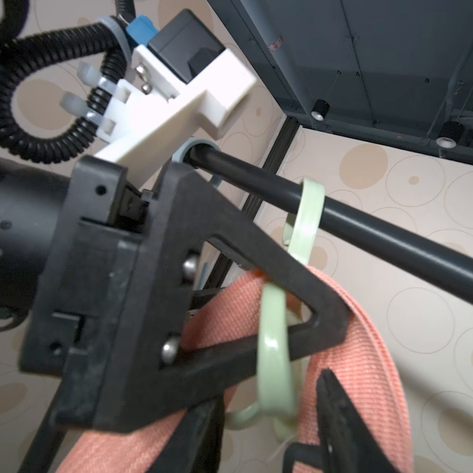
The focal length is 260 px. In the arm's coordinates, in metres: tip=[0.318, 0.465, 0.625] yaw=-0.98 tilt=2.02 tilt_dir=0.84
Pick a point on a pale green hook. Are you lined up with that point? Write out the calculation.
Pale green hook: at (272, 356)
Where the gripper would land if lowered straight down: (270, 385)
Error right in the picture ≈ -0.006 m
Error up in the picture ≈ -0.011 m (measured in the arm's xy plane; from this camera angle, the point appears above the landing spot)
Picture right, in the arm's axes = (cos(yaw), sin(yaw)) = (cos(-0.98), sin(-0.98)) = (0.557, -0.830)
Picture up, in the arm's axes = (-sin(yaw), cos(yaw)) = (0.830, 0.557)
Move = error right * picture right + error up * picture up = -0.006 * (0.557, -0.830) + (-0.011) * (0.830, 0.557) = (-0.012, -0.001) m
New position = tip + move = (0.318, 0.465) + (-0.012, -0.001) = (0.306, 0.464) m
Distance to move = sqrt((-0.012)^2 + (-0.001)^2) = 0.012 m
Lined up (within 0.02 m)? 0.012 < 0.02, so yes
